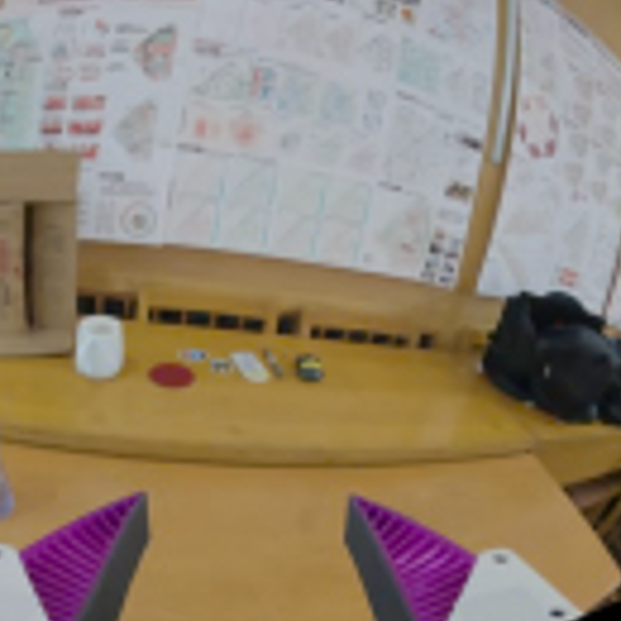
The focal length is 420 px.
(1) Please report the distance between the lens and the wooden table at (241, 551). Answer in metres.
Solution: Somewhere near 0.490 metres.
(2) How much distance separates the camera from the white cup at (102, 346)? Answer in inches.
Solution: I'd estimate 26.1 inches.
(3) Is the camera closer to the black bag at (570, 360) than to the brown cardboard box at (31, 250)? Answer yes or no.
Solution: no
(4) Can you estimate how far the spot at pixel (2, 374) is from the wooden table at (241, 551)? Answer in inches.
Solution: Close to 21.4 inches.
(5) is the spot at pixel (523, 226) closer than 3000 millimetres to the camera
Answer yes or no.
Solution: yes
